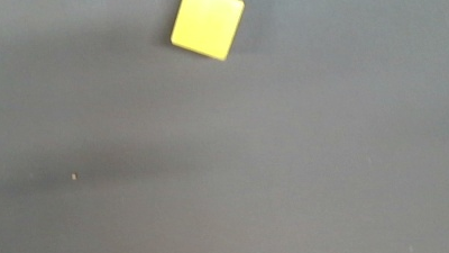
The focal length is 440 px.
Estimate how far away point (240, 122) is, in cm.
43.9
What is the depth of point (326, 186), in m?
0.467
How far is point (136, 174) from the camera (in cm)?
46.1
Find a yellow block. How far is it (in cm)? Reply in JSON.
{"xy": [209, 14], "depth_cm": 35.5}
